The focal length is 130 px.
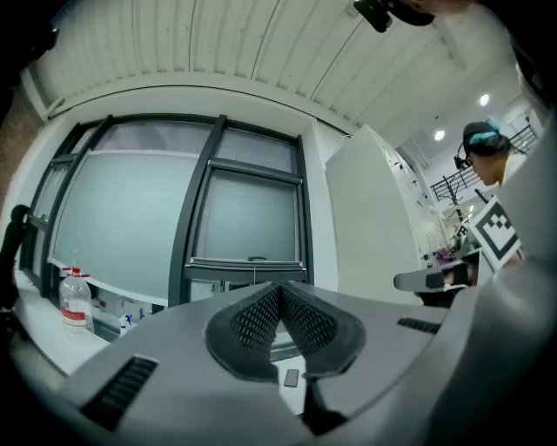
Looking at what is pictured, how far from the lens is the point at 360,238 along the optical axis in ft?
1.905

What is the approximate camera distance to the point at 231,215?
0.955 metres

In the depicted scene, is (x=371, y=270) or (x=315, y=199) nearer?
(x=371, y=270)

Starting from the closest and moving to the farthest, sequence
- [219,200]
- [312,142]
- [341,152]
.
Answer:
[341,152], [219,200], [312,142]

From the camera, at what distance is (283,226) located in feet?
3.546

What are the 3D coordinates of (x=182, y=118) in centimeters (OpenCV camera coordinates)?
(-108.6, -116.0, 104.1)

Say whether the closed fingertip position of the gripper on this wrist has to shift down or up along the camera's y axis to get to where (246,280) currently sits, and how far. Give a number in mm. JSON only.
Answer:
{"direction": "down", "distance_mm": 325}

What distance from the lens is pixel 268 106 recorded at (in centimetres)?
112.7

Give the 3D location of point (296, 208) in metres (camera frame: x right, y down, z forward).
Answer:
(0.151, -0.113, 1.152)

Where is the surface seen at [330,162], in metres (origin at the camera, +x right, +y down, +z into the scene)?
(0.376, -0.436, 0.887)

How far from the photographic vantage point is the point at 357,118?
4.768 feet

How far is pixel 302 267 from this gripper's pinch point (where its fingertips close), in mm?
878

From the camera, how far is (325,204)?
903 millimetres

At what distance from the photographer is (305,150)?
132.1cm

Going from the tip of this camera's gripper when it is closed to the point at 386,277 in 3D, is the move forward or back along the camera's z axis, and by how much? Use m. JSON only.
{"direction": "forward", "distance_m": 0.306}

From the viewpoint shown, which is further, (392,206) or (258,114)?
(258,114)

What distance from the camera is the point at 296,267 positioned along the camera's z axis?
0.913 metres

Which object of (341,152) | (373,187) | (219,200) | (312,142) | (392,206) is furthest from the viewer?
(312,142)

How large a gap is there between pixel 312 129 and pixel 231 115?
909 mm

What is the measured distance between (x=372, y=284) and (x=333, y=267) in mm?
264

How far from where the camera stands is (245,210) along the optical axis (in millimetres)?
1012

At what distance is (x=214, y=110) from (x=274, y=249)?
62.20 inches

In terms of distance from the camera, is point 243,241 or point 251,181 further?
point 251,181

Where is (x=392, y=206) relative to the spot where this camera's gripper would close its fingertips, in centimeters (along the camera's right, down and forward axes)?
(45.6, -11.3, 33.3)

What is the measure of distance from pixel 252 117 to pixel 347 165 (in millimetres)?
1204

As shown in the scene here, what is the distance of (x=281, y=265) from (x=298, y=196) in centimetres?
60.7

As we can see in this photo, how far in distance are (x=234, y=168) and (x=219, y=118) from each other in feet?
2.421
